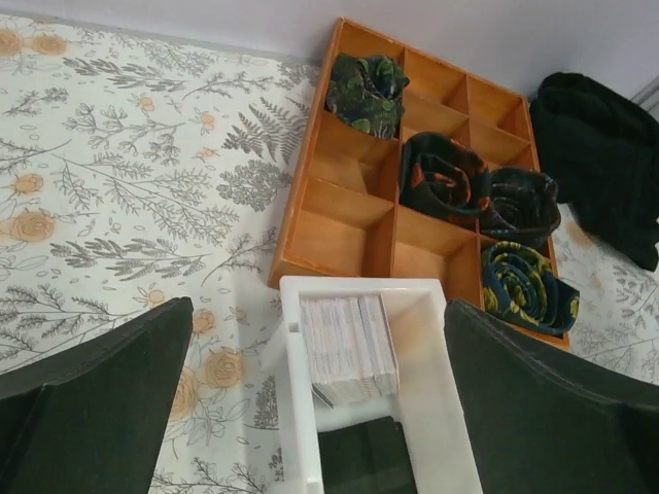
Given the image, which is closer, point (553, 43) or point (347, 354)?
point (347, 354)

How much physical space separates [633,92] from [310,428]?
81.4 cm

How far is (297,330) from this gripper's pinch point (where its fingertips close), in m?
0.124

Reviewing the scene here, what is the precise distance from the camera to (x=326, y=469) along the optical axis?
0.986 ft

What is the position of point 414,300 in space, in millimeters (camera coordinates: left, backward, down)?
(-62, -326, 39)

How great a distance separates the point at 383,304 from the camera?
0.296 m

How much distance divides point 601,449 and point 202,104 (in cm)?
44.5

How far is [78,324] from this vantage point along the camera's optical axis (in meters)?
0.299

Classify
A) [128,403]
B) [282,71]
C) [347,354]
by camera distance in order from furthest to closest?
[282,71] → [347,354] → [128,403]

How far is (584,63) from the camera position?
66.4cm

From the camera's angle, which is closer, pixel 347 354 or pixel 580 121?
pixel 347 354

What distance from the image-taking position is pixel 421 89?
56.7 centimetres

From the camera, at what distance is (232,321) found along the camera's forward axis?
338mm

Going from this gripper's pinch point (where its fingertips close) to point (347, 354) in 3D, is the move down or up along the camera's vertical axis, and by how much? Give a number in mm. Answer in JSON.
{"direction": "down", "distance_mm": 46}

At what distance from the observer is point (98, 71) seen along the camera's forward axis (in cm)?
41.8

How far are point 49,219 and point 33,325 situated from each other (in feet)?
0.277

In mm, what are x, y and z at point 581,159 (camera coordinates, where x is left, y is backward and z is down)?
(-314, -552, -110)

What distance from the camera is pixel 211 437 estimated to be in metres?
0.292

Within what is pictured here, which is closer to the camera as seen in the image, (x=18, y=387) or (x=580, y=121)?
(x=18, y=387)

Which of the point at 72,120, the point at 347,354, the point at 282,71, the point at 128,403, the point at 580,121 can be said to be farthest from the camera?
the point at 580,121

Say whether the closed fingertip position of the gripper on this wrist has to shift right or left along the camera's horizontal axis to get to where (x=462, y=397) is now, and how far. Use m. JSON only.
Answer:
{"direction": "right", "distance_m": 0.043}

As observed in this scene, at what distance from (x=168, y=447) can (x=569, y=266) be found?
455mm

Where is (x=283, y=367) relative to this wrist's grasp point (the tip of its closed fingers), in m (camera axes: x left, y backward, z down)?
(0.027, -0.142, 0.059)

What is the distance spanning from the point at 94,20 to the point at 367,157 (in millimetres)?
312

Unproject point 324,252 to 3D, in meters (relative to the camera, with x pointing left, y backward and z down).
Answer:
(0.004, -0.397, 0.005)

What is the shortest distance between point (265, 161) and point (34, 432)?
38.1cm

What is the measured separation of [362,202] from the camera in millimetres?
394
